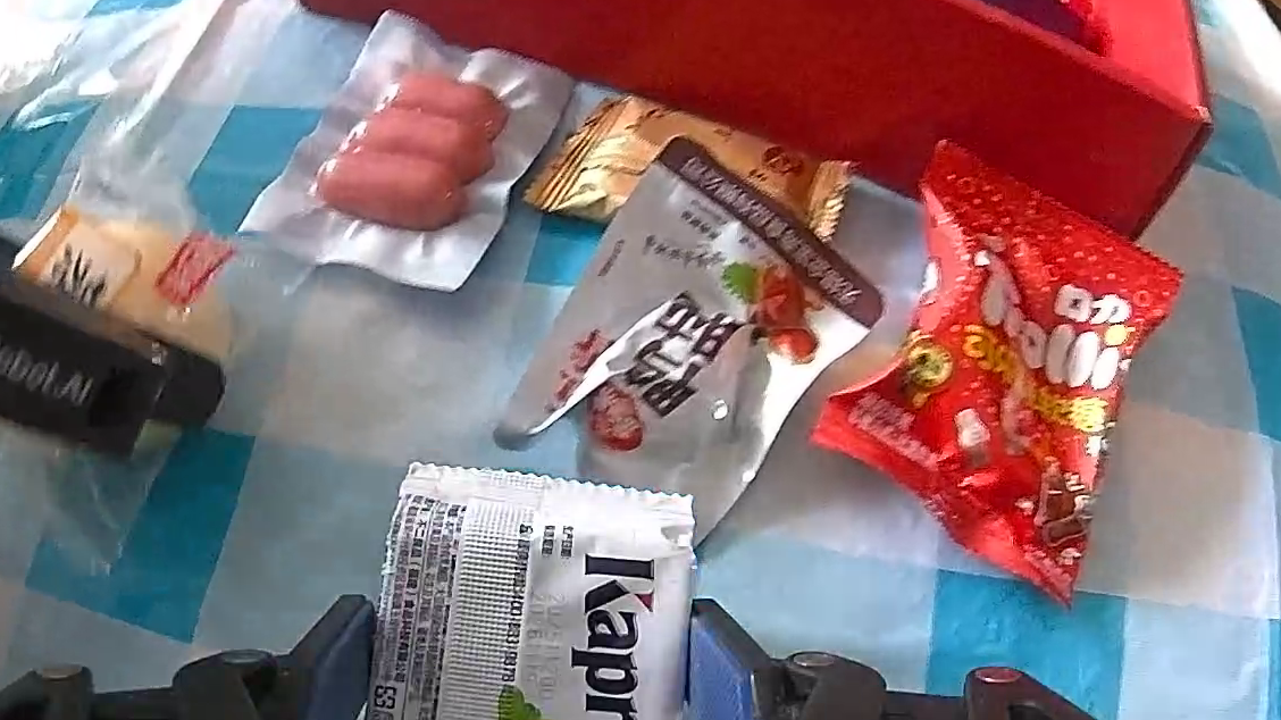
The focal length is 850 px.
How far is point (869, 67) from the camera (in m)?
0.18
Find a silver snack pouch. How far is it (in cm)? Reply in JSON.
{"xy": [708, 310], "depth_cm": 18.3}
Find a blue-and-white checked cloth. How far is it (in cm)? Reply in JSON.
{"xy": [1174, 627], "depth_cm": 15.4}
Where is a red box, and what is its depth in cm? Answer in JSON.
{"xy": [739, 23], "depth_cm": 18.9}
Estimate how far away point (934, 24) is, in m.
0.16
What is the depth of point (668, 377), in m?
0.17
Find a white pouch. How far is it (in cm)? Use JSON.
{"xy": [291, 212], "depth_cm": 21.3}
